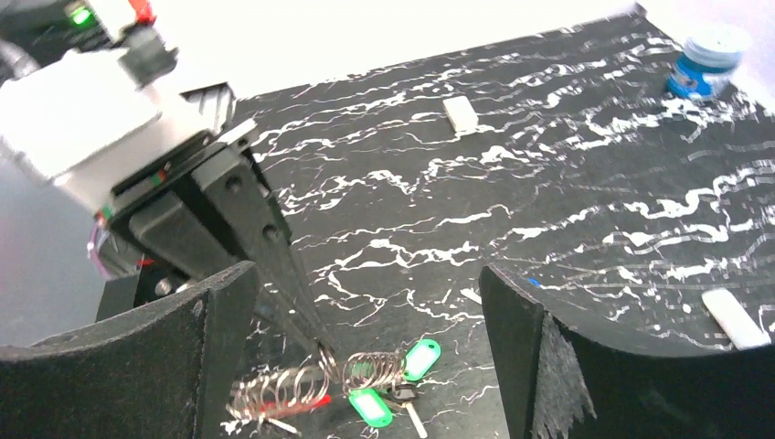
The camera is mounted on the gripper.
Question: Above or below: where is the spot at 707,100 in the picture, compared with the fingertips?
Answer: Above.

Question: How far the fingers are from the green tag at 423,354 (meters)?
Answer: About 0.22 m.

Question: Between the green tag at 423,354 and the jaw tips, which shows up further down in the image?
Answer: The green tag at 423,354.

